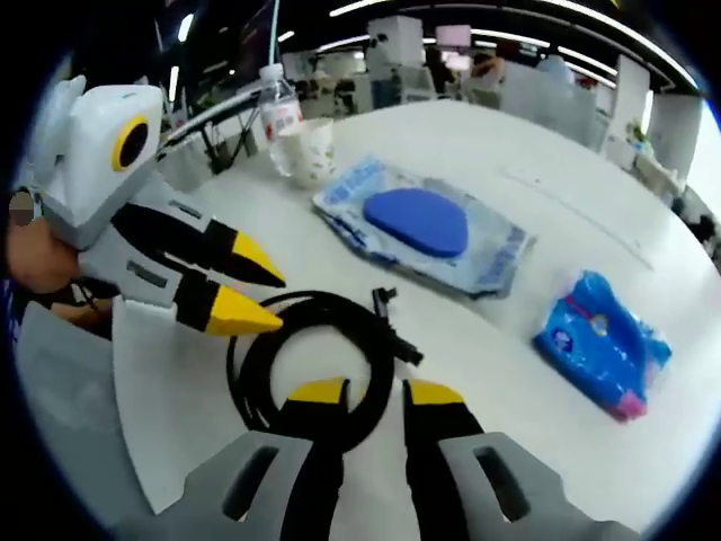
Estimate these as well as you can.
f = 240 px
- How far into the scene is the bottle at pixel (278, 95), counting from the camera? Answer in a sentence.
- The camera sees the bottle at pixel (278, 95) at a depth of 238 millimeters.
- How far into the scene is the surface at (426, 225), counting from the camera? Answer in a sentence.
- The camera sees the surface at (426, 225) at a depth of 206 millimeters.
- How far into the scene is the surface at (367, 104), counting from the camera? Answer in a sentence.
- The camera sees the surface at (367, 104) at a depth of 3200 millimeters.
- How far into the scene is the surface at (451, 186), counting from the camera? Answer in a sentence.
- The camera sees the surface at (451, 186) at a depth of 241 millimeters.
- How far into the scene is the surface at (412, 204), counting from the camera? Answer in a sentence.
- The camera sees the surface at (412, 204) at a depth of 228 millimeters.
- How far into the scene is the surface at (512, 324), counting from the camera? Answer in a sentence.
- The camera sees the surface at (512, 324) at a depth of 150 millimeters.
